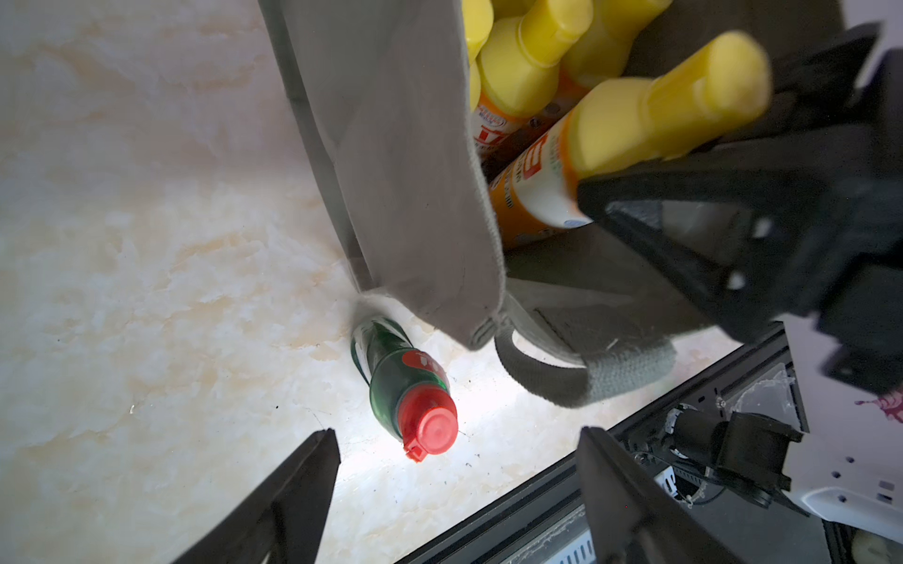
If the small orange bottle at (649, 106) and the dark red-capped bottle at (407, 390) swapped places, on which side of the small orange bottle at (649, 106) would the dark red-capped bottle at (407, 390) then be in the image, right or left? -> right
Should a hand pushing the small orange bottle at (649, 106) toward the gripper rest on its right side, camera's view? -> yes
Using the usual image convention with the origin at the top-left corner, which has a greater row index: the small orange bottle at (649, 106) or the dark red-capped bottle at (407, 390)? -> the dark red-capped bottle
